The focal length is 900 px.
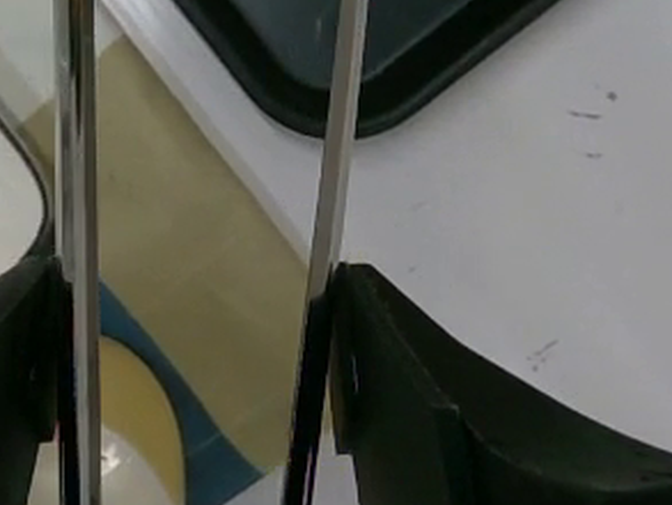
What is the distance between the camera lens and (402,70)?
1.006 feet

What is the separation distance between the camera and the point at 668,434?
0.351 m

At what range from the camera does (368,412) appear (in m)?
0.122

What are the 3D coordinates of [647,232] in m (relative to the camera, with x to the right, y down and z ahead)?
(0.111, -0.008, 0.337)

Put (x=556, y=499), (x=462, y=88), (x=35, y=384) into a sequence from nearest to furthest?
(x=556, y=499) → (x=35, y=384) → (x=462, y=88)

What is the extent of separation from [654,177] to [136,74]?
18.6 centimetres

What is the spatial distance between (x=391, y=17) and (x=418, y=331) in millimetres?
215

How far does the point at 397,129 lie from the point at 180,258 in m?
0.088

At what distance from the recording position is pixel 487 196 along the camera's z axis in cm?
32.6

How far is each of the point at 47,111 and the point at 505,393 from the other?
0.764 ft

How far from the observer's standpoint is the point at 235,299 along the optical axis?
0.311 metres

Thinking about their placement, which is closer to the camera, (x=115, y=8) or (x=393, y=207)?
(x=115, y=8)

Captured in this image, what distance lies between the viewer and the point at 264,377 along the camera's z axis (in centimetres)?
31.7

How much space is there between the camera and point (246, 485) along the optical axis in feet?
1.063

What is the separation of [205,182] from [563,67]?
132 millimetres

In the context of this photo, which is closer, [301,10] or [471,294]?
[301,10]

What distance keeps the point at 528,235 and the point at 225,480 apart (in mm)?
138

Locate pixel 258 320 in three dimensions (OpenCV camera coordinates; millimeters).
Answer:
(-27, 23, 313)

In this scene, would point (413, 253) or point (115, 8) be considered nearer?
point (115, 8)

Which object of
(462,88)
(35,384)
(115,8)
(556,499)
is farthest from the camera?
(462,88)

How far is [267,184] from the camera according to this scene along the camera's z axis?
314 millimetres

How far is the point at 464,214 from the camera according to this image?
0.326 m

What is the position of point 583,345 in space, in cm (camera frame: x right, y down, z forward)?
(8.8, 3.3, 34.2)
